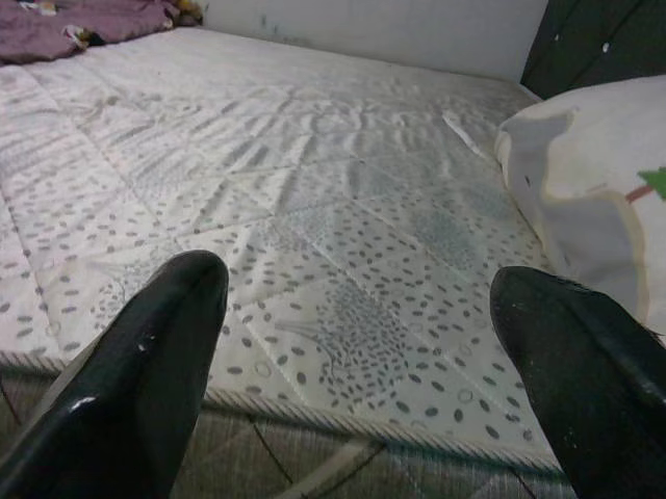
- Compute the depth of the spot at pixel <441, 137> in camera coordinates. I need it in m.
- about 0.756 meters
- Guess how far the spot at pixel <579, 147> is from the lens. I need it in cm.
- about 43.5 centimeters
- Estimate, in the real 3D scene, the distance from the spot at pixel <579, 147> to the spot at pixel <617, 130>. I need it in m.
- about 0.037 meters
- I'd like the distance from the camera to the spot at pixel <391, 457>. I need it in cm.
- about 23.3 centimeters
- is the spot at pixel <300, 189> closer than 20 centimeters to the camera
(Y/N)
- N
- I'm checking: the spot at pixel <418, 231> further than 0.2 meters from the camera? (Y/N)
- Y
